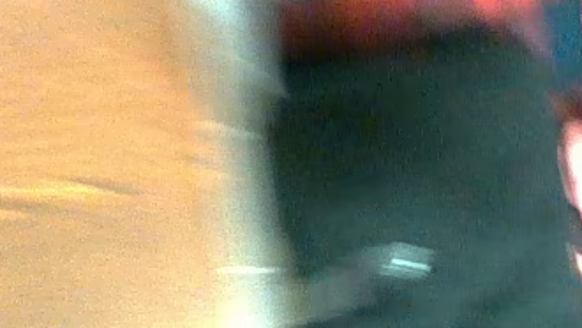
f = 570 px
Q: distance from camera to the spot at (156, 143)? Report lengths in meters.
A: 0.356
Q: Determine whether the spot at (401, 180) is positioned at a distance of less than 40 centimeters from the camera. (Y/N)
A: Y
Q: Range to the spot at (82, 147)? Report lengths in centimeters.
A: 35.7
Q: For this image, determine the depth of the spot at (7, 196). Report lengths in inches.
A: 13.9
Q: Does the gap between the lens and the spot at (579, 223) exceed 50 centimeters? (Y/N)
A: N
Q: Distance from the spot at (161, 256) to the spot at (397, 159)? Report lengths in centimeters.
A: 18.5
